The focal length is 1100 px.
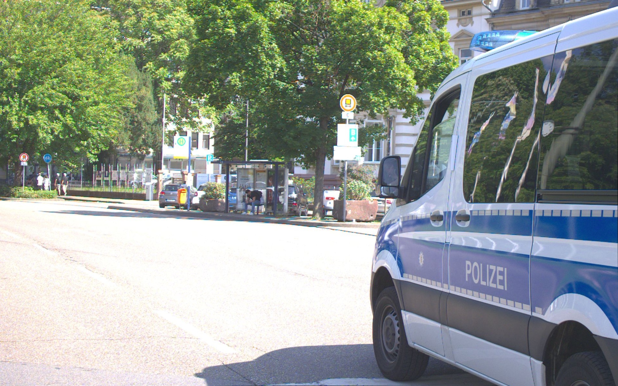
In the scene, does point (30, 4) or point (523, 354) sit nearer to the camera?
point (523, 354)

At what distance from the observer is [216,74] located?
142ft

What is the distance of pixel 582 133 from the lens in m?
5.53

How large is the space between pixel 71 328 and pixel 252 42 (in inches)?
1120

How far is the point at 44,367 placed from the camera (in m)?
8.91

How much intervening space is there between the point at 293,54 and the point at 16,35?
31841 millimetres

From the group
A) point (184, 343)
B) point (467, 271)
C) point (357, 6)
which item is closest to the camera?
point (467, 271)

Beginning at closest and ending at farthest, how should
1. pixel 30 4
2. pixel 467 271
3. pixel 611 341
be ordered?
pixel 611 341, pixel 467 271, pixel 30 4

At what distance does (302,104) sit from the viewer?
1601 inches

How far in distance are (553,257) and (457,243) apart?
1300mm

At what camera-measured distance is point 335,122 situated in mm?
42990

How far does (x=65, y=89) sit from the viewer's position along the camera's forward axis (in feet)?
246

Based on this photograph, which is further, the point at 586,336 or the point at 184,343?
the point at 184,343

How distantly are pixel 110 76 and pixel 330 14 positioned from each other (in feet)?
127

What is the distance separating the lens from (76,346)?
9.89 m

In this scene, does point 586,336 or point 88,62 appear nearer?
point 586,336

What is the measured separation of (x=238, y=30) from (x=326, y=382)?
31.0 metres

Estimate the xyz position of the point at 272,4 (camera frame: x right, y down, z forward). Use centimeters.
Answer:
(-124, -655, 3925)

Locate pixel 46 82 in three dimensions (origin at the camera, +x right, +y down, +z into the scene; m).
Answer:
(-17.28, -7.01, 73.08)

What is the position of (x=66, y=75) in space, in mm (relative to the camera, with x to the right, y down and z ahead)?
(-17322, -8124, 79428)

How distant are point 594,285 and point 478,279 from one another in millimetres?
1289

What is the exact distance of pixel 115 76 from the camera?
3001 inches

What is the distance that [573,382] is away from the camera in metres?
5.40
